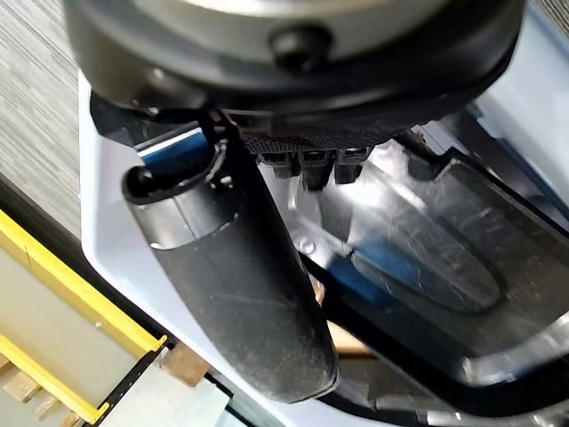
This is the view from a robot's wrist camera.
Seen from the camera, the point at (382, 132) lies at a depth of 6.4 cm.
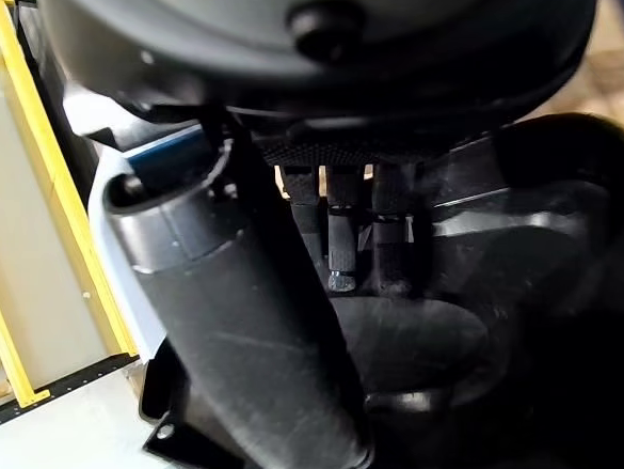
Seen from the camera, the point at (348, 230) lies at a depth of 12.8 cm.
